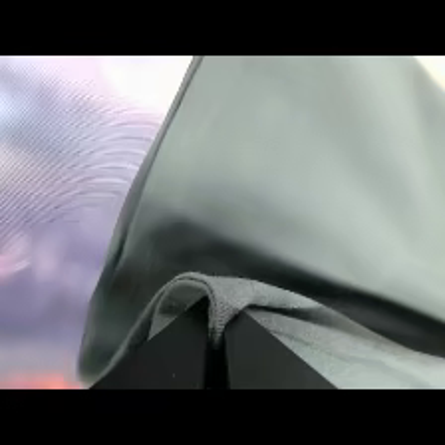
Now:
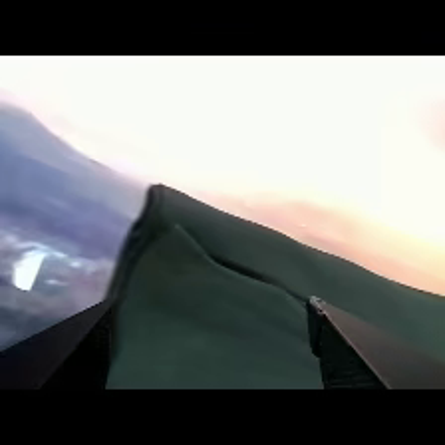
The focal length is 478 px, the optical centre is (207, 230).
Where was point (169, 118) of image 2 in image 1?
out of view
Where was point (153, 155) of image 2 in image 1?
out of view
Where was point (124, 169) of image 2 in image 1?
out of view
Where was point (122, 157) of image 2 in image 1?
out of view
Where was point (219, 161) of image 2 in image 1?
out of view
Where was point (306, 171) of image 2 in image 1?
out of view
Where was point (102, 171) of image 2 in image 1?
out of view
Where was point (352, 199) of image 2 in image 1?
out of view
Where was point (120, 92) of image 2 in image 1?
out of view
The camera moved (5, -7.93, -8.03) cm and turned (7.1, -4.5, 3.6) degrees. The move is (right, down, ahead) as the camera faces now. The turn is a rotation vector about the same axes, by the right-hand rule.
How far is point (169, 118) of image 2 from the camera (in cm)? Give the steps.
Match in image 1: out of view, so can't triangulate
Estimated depth ≈ 31.4 cm
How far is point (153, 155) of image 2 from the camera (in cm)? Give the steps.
Match in image 1: out of view, so can't triangulate
Estimated depth ≈ 31.6 cm
